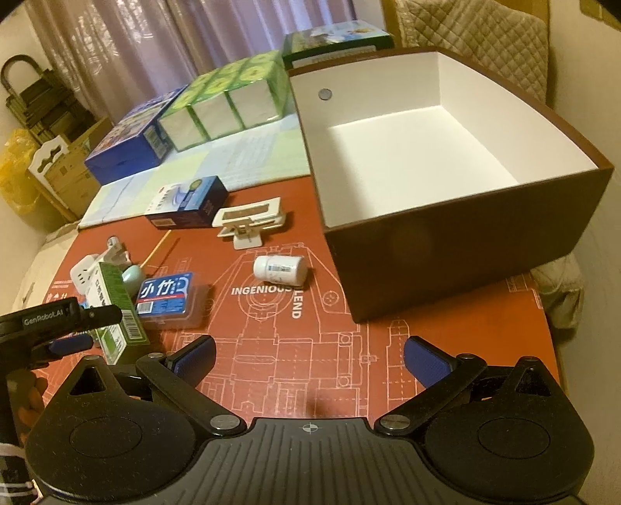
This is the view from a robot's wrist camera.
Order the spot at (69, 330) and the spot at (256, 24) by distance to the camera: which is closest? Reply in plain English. The spot at (69, 330) is closer.
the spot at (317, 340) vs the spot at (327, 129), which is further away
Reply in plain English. The spot at (327, 129) is deeper.
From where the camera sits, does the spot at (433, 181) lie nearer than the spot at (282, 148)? Yes
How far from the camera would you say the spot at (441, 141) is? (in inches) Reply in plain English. That's 14.0 inches.
